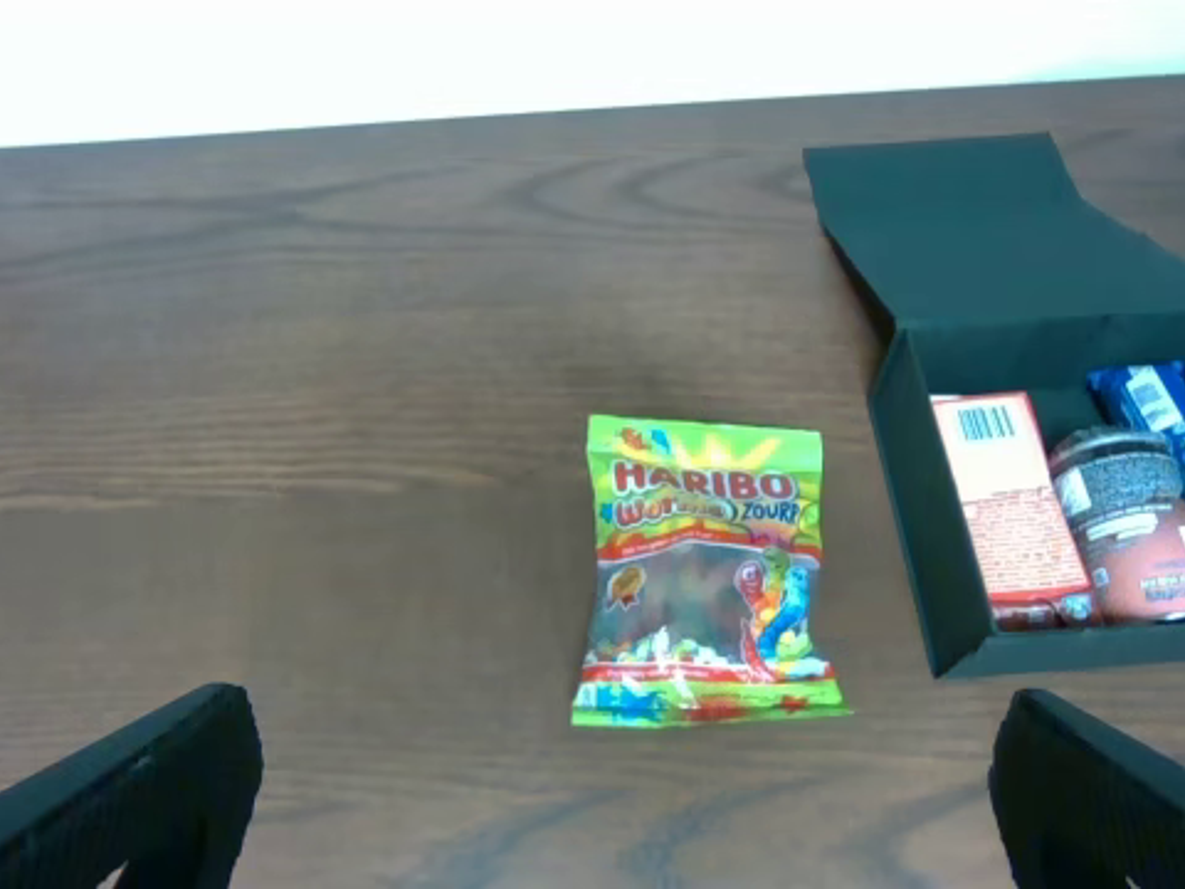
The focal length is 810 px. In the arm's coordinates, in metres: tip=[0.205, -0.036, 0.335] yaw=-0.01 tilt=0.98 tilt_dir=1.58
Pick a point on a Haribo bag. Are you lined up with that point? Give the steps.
Haribo bag: pixel (702, 655)
Where the gripper would land, going straight down: (630, 866)
Gap right in the image ≈ 0.037 m
Gap up in the image ≈ 0.096 m
Image right, in the arm's axes = (cos(yaw), sin(yaw)) = (cos(-0.01), sin(-0.01)) = (1.000, -0.010)
Image up, in the arm's axes = (-sin(yaw), cos(yaw)) = (0.010, 1.000)
Move = gap right · image right + gap up · image up = 0.037 · (1.000, -0.010) + 0.096 · (0.010, 1.000) = (0.038, 0.096) m
New position = tip + move = (0.205, -0.036) + (0.038, 0.096) = (0.243, 0.060) m
Distance to move = √(0.038² + 0.096²) = 0.103 m
Lined up (within 0.02 m)? 0.103 ≥ 0.02, so no
